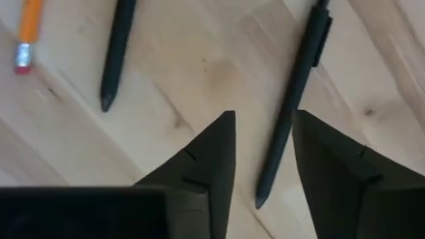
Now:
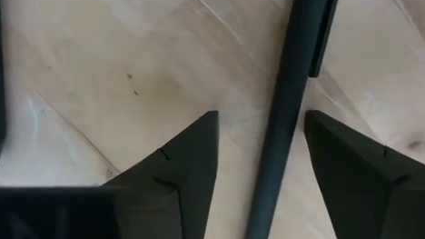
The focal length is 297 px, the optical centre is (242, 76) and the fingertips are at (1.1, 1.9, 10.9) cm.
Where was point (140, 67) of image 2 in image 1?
[211, 55]
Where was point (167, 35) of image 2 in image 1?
[232, 36]
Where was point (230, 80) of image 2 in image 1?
[264, 64]
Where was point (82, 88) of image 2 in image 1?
[174, 66]
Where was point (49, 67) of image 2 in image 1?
[155, 52]
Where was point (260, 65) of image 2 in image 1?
[283, 56]
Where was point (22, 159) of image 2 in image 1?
[124, 108]
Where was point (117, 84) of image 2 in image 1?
[195, 65]
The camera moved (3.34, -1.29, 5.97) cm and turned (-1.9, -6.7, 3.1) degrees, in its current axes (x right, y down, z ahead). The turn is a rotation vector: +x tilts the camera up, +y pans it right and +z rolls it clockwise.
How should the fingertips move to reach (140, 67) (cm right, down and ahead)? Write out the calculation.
Same point in image 1: (211, 55)
Lens distortion: small
Without the rotation = (211, 55) rotated by (1.9, 6.7, -3.1) degrees = (244, 46)
Parallax in x = 244 - 140 = 104 px
Pixels from centre = 244 - 242 = 2 px
Depth = (focal length * move right - pixels from centre * move ahead) / parallax = (297 * 3.34 - 2 * 5.97) / 104 = (991.98 - 11.94) / 104 = 980.04 / 104 = 9.4 cm
Right of the camera = (x - centre x) * depth / focal length = (140 - 242) * 9.4 / 297 = -3.2 cm
Down from the camera = (y - centre y) * depth / focal length = (67 - 76) * 9.4 / 297 = -0.3 cm
From the fingertips = (right, down, depth) - fingertips = (-3.2, -0.3, 9.4) - (1.1, 1.9, 10.9) = (-4.3, -2.2, -1.5) cm
Between the fingers? no
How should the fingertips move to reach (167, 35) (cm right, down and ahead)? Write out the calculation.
Same point in image 1: (232, 36)
Lens distortion: small
Without the rotation = (232, 36) rotated by (1.9, 6.7, -3.1) degrees = (264, 25)
Parallax in x = 264 - 167 = 97 px
Pixels from centre = 264 - 242 = 22 px
Depth = (focal length * move right - pixels from centre * move ahead) / parallax = (297 * 3.34 - 22 * 5.97) / 97 = (991.98 - 131.34) / 97 = 860.64 / 97 = 8.9 cm
Right of the camera = (x - centre x) * depth / focal length = (167 - 242) * 8.9 / 297 = -2.2 cm
Down from the camera = (y - centre y) * depth / focal length = (35 - 76) * 8.9 / 297 = -1.2 cm
From the fingertips = (right, down, depth) - fingertips = (-2.2, -1.2, 8.9) - (1.1, 1.9, 10.9) = (-3.3, -3.1, -2.0) cm
Between the fingers? no
